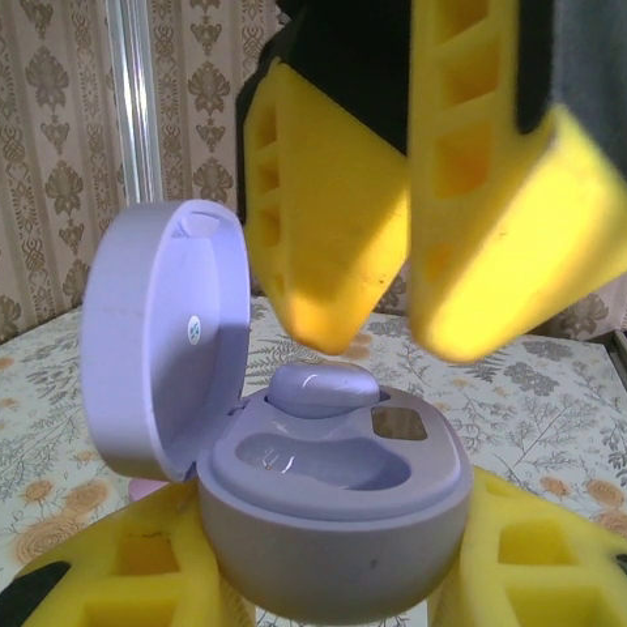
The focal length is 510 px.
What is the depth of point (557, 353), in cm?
63.4
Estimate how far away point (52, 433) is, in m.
0.446
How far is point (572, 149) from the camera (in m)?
0.062
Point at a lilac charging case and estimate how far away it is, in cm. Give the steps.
Position in the image: (382, 495)
Opposite edges: (93, 266), (431, 589)
Apparent size = sqrt((431 - 93)^2 + (589 - 266)^2) = 468 px
Actual size: about 5.6 cm
Depth = focal length * actual size / apparent size = 510 * 5.6 / 468 = 6.1 cm
